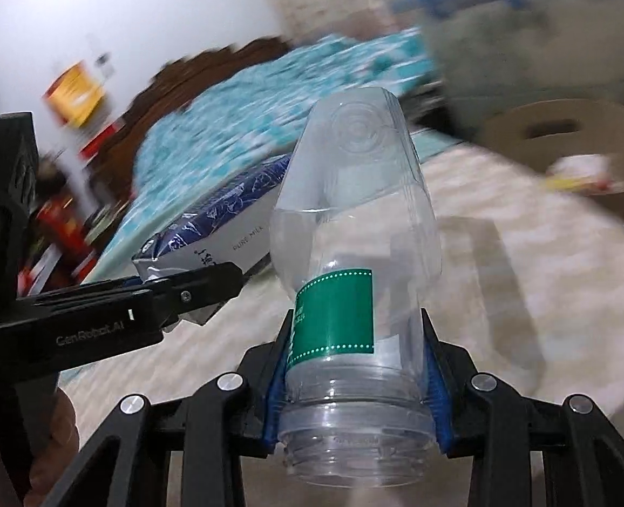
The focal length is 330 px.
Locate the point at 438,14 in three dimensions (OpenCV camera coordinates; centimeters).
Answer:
(16.6, -33.5, 35.3)

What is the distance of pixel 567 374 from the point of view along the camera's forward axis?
111mm

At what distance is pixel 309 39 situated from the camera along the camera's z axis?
2.035m

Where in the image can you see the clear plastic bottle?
(356,262)

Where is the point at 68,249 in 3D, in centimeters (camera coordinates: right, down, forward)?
(-165.5, -1.1, 180.1)

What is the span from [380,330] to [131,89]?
102.92 inches

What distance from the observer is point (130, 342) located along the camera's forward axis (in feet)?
0.354

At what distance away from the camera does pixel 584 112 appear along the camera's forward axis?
27.7 cm

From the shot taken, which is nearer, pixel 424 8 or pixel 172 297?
pixel 172 297

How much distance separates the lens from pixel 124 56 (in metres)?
1.839

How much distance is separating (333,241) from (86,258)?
2.345 m

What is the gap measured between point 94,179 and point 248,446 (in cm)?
261.7

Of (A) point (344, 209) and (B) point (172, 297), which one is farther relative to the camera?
(B) point (172, 297)

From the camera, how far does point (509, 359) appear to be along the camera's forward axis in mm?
135

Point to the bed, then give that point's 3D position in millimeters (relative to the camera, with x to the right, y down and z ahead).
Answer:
(545, 305), at (121, 29, 142)

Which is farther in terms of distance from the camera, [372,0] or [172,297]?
[372,0]

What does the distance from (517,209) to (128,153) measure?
247.8cm

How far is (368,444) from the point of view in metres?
0.064

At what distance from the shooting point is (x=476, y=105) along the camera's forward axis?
0.471 m
